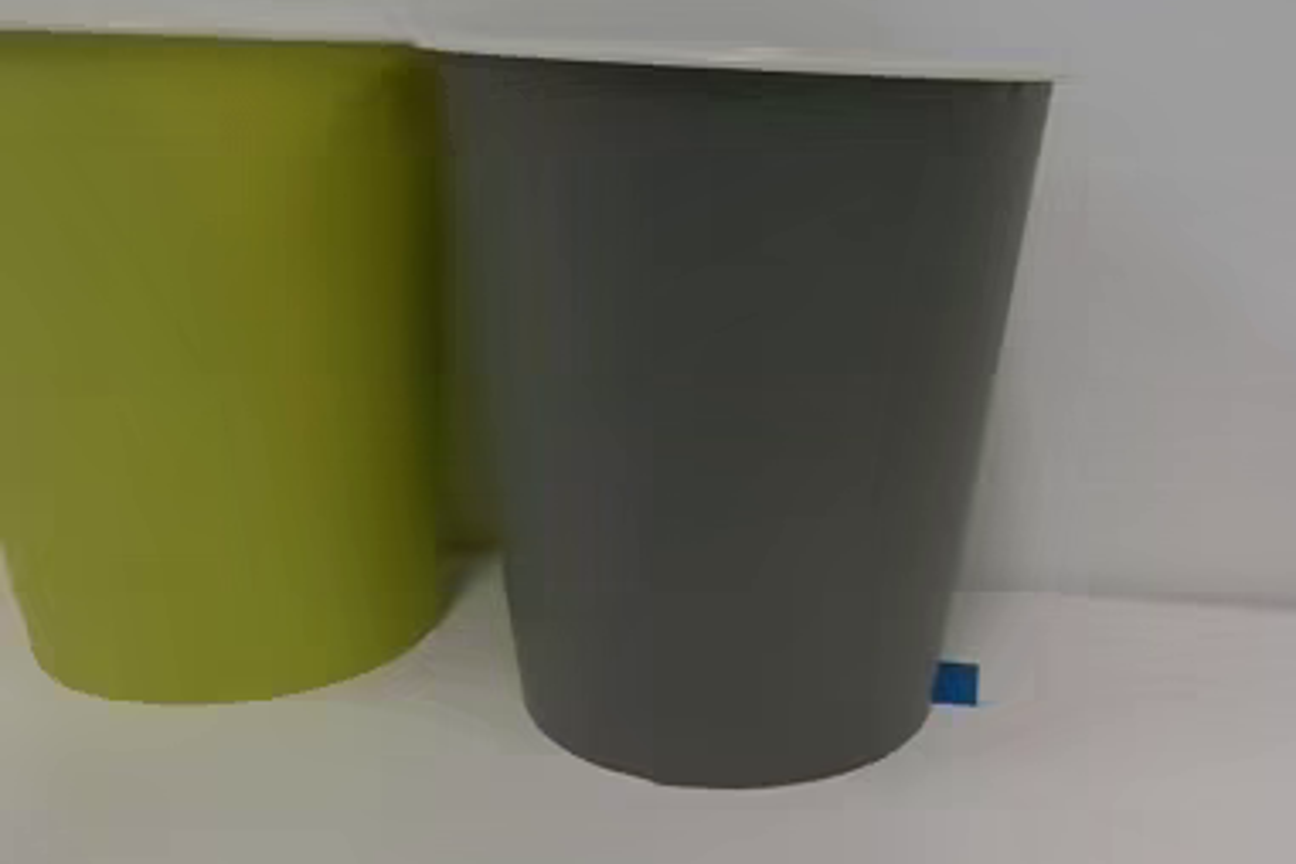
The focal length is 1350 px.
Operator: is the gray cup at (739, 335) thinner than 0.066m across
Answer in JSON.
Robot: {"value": false}
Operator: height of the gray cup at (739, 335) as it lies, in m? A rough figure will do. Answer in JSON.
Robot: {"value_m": 0.22}
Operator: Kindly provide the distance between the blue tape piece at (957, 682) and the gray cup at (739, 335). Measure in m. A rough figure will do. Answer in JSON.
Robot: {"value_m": 0.21}
